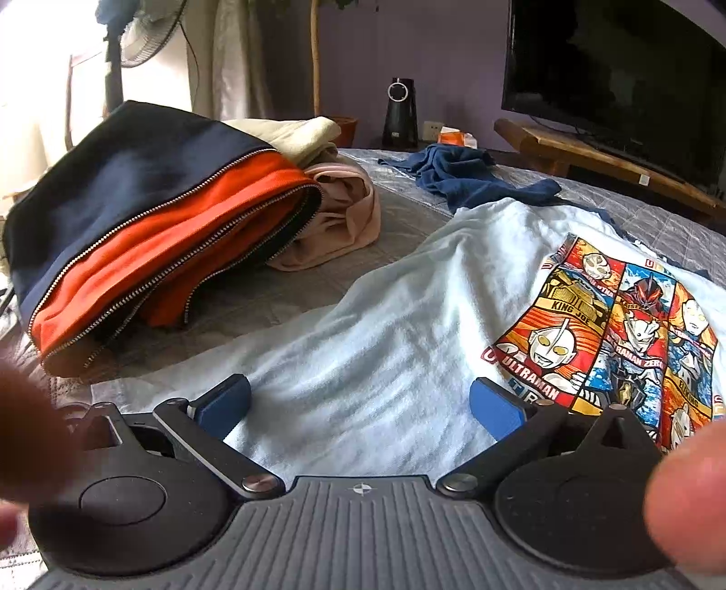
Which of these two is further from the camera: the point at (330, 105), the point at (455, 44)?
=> The point at (330, 105)
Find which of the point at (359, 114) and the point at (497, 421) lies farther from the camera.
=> The point at (359, 114)
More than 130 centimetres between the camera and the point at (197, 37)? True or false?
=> False
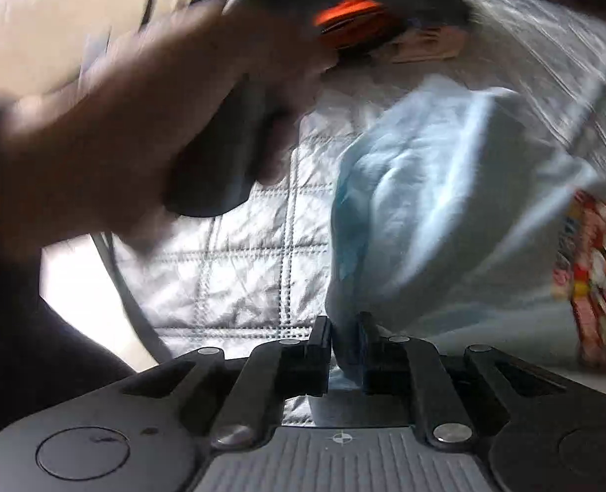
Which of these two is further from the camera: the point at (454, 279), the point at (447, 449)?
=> The point at (454, 279)
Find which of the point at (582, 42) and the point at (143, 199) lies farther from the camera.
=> The point at (582, 42)
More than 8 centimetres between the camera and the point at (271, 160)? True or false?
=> True
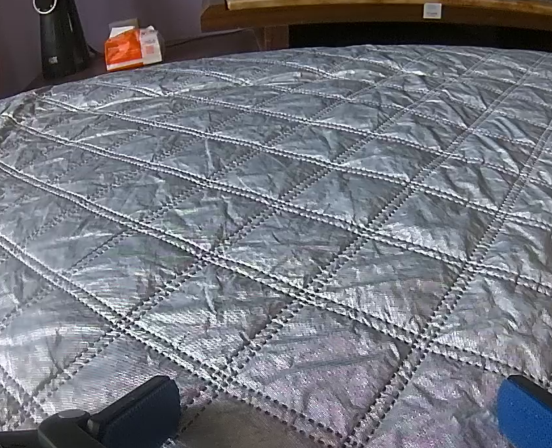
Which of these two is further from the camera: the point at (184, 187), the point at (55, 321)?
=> The point at (184, 187)
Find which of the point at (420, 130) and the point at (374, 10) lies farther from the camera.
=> The point at (374, 10)
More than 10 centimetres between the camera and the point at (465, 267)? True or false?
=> True
